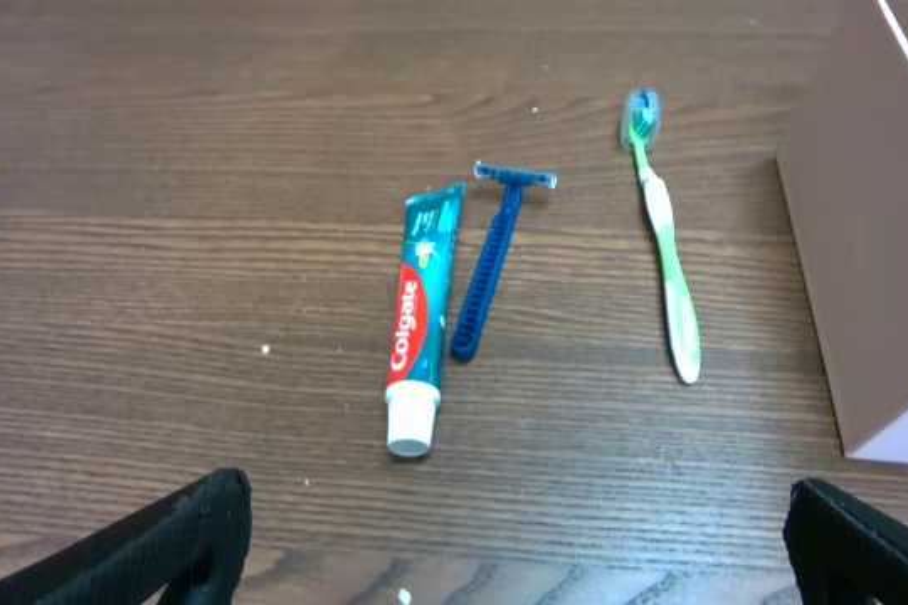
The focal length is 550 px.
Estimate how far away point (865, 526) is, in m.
0.075
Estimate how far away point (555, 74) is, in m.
0.367
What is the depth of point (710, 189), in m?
0.300
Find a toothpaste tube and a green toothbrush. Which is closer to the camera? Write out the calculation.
Toothpaste tube: pixel (432, 209), depth ≈ 26.9 cm
Green toothbrush: pixel (643, 101), depth ≈ 31.2 cm
Depths: 26.9 < 31.2
Answer: toothpaste tube
